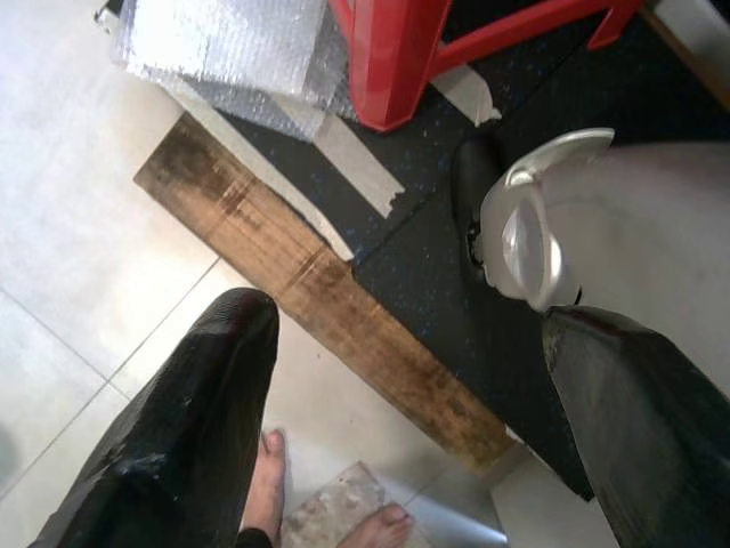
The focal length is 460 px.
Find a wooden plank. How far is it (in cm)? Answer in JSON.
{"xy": [191, 174], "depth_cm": 65.0}
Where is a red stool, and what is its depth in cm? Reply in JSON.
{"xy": [394, 34], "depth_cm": 35.3}
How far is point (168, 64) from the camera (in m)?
0.51
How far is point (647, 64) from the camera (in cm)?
57.3
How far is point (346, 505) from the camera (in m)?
0.85
